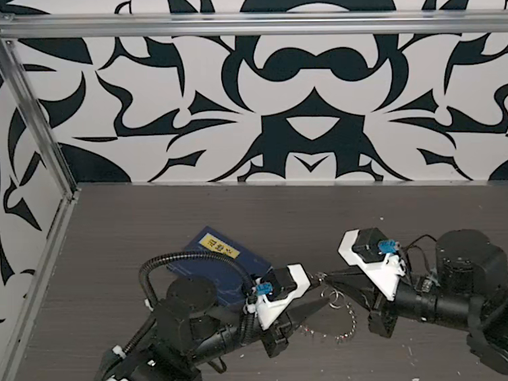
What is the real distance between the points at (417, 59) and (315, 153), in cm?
30.4
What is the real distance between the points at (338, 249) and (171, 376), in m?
0.237
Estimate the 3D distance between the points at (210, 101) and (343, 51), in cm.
29.9
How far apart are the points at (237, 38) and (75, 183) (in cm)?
57.5
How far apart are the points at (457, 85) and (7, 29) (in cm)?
89.0
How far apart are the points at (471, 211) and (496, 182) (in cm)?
10.9
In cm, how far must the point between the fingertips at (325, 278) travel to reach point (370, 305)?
7.4
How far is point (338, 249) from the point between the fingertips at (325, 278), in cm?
10.6
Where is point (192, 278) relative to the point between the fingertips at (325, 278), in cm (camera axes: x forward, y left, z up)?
-9.9, 15.9, 0.9
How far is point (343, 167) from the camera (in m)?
1.246
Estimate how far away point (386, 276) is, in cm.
61.5
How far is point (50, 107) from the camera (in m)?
1.104
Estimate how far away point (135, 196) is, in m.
1.258
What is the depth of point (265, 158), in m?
1.222
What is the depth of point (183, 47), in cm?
100.2
